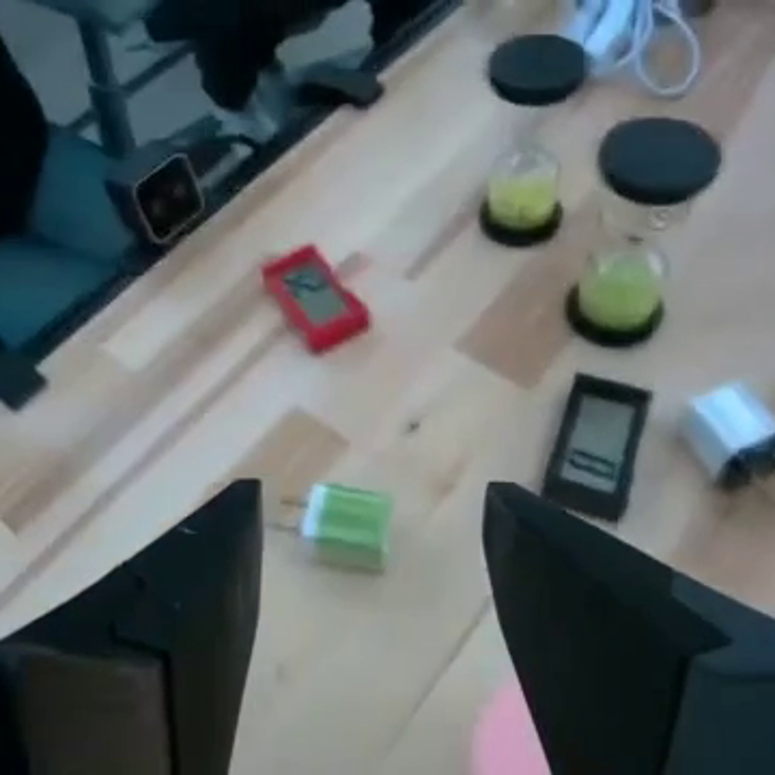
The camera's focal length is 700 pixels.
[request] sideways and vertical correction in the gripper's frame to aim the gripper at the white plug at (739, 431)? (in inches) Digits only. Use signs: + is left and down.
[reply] (-6.4, 2.3)
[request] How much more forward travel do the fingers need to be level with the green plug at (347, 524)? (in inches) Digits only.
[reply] 6.0
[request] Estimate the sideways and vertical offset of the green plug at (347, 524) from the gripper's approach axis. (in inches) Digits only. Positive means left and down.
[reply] (-0.2, 3.7)
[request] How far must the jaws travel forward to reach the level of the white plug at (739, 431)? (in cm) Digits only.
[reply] 16.3
